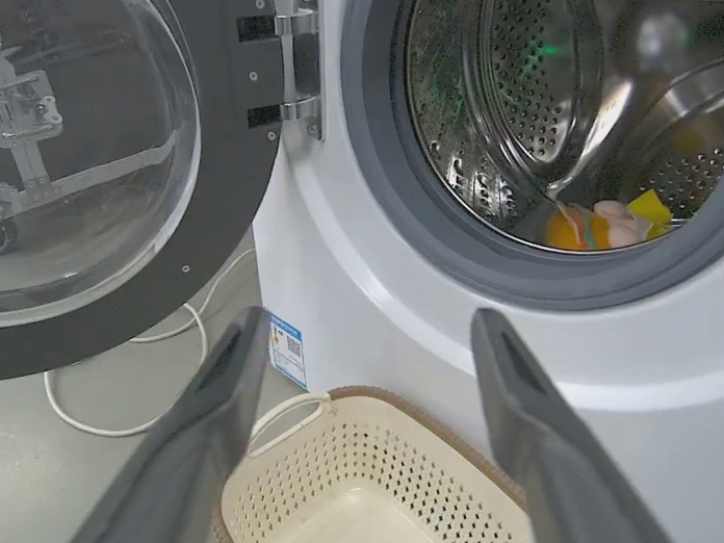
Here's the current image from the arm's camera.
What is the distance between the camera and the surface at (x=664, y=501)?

Close to 0.387 m.

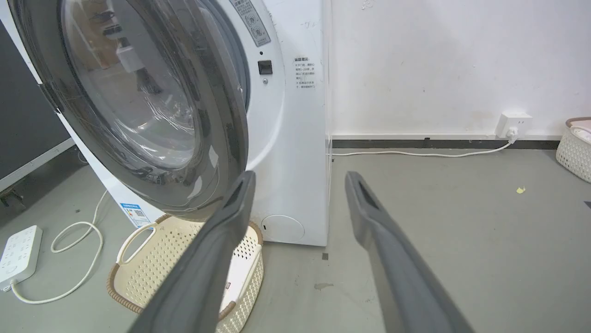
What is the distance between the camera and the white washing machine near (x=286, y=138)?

Close to 0.417 m.

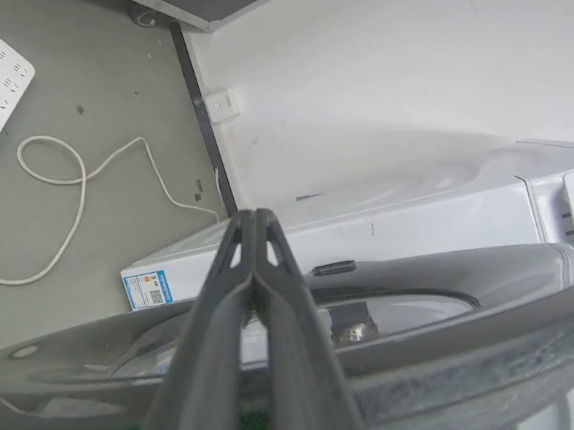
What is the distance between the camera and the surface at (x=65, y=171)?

Close to 0.677 m.

